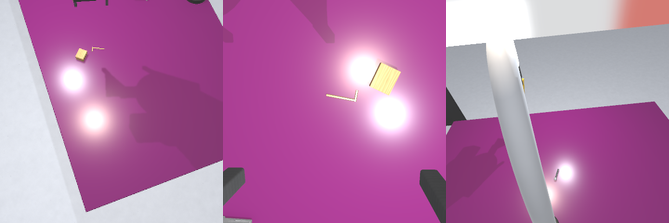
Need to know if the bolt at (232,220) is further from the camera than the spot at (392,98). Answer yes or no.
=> Yes.
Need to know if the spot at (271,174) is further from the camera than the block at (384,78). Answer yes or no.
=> Yes.
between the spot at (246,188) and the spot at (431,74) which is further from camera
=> The spot at (246,188).
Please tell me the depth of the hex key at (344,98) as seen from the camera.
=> 33.4 cm.
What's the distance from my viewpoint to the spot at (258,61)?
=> 33.9 cm.
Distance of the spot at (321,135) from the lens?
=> 35.1 cm.
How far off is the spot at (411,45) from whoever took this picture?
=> 31.5 cm.
